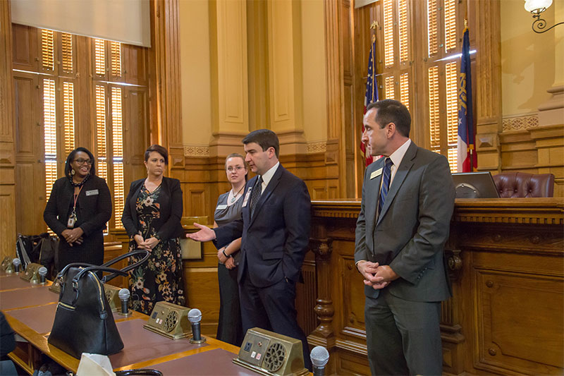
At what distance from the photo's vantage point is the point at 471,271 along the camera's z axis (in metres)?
1.99

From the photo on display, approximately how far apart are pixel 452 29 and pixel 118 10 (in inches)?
161

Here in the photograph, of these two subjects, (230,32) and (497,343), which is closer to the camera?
(497,343)

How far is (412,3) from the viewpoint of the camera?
18.0 ft

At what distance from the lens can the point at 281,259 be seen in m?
2.36

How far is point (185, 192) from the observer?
20.6 feet

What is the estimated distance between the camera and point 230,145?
21.1 feet

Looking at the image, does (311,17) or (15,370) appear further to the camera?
(311,17)

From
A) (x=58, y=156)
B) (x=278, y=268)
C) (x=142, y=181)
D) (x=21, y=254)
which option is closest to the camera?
(x=278, y=268)

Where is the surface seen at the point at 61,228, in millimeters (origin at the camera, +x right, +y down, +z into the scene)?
(-1669, 310, 3574)

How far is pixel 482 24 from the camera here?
4652mm

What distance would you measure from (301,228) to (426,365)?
0.86 m

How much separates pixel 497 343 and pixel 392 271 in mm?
560

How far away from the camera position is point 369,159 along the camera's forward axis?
5.61 m

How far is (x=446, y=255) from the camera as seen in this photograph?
79.4 inches

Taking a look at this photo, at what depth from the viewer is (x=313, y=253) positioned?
2.74 m

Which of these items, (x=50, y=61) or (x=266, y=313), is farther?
(x=50, y=61)

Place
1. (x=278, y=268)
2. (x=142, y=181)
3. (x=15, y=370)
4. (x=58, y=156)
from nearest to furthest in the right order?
(x=15, y=370) → (x=278, y=268) → (x=142, y=181) → (x=58, y=156)

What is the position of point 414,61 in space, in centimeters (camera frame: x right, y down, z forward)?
(155, -148, 550)

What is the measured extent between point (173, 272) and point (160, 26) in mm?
3934

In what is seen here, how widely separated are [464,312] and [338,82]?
4.44 metres

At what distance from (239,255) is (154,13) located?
4662 millimetres

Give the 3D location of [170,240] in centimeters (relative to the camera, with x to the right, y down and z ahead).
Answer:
(-82, 39, 345)
